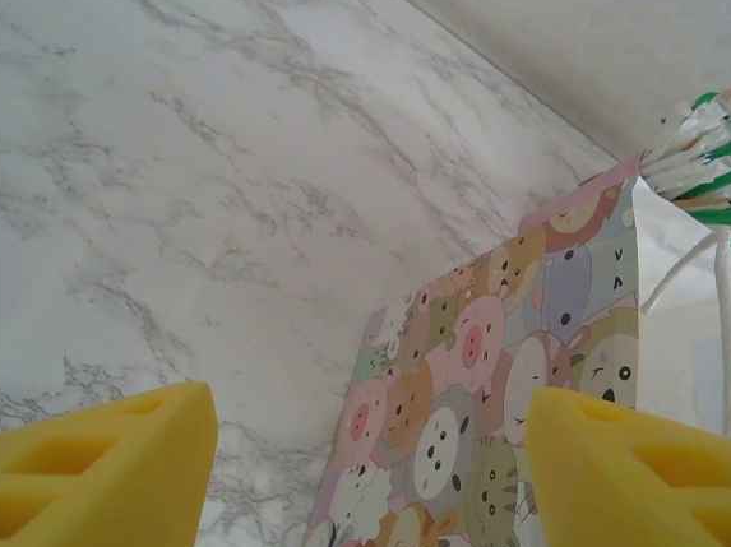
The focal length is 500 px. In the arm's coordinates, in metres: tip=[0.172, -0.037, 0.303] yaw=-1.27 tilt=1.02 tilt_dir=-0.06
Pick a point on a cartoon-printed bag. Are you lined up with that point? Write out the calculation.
Cartoon-printed bag: at (426, 481)
Where the gripper would land if lowered straight down: (155, 451)
Gap right in the image: about 0.126 m
Gap up in the image: about -0.014 m
Image right, in the arm's axes = (cos(yaw), sin(yaw)) = (cos(-1.27), sin(-1.27)) = (0.296, -0.955)
Image up, in the arm's axes = (-sin(yaw), cos(yaw)) = (0.955, 0.296)
Move = gap right * image right + gap up * image up = 0.126 * (0.296, -0.955) + (-0.014) * (0.955, 0.296) = (0.024, -0.124) m
Goal = tip + move = (0.172, -0.037) + (0.024, -0.124) = (0.196, -0.161) m
Distance to move = sqrt(0.024^2 + (-0.124)^2) = 0.126 m
Lined up (within 0.02 m)? 0.126 >= 0.02, so no
